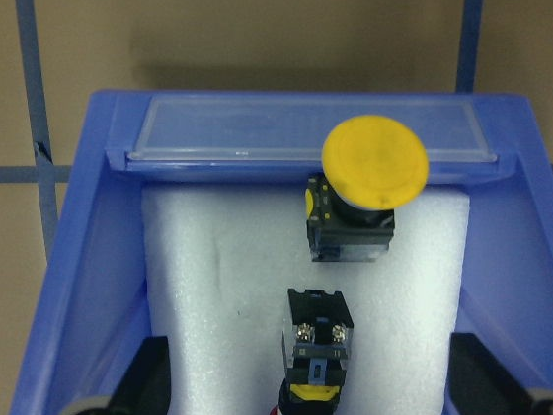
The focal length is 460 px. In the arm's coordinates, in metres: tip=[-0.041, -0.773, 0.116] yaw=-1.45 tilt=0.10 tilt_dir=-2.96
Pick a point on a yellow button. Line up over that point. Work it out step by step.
Yellow button: at (373, 158)
Going straight down, the gripper lands at: (293, 255)
Error right in the image ≈ 0.026 m
Error up in the image ≈ 0.063 m
Image right, in the arm's axes = (cos(yaw), sin(yaw)) = (cos(-1.45), sin(-1.45)) = (0.121, -0.993)
Image up, in the arm's axes = (-sin(yaw), cos(yaw)) = (0.993, 0.121)
Move = error right × image right + error up × image up = 0.026 × (0.121, -0.993) + 0.063 × (0.993, 0.121) = (0.066, -0.018) m
New position = tip + move = (-0.041, -0.773) + (0.066, -0.018) = (0.025, -0.791) m
Length of the move = √(0.066² + (-0.018)²) = 0.068 m
Lined up before the move (within 0.02 m)? 0.068 ≥ 0.02, so no
